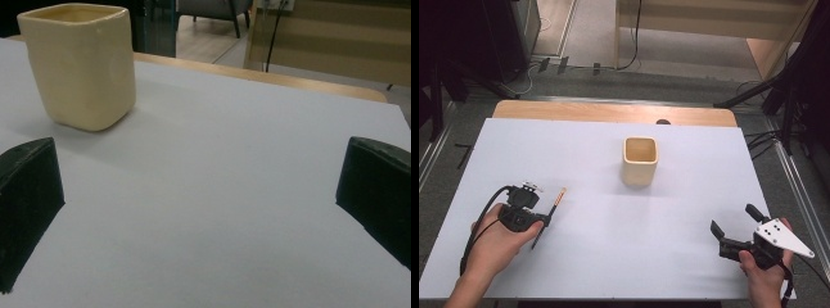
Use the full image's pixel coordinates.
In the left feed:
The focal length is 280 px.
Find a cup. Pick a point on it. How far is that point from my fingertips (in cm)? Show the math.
Where the fingertips would meet: pixel (201, 170), depth: about 11.2 cm
Cup: pixel (80, 63), depth: about 25.0 cm
Forward = object depth - fingertip depth = 25.0 - 11.2 = 13.8 cm
Right of the fingertips: about -9.8 cm
Down from the fingertips: about -8.8 cm
Total distance = sqrt(forward^2 + right^2 + down^2) = sqrt(13.8^2 + (-9.8)^2 + (-8.8)^2) = 19.1 cm
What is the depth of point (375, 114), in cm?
34.4
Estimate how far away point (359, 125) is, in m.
0.320
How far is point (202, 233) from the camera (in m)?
0.197
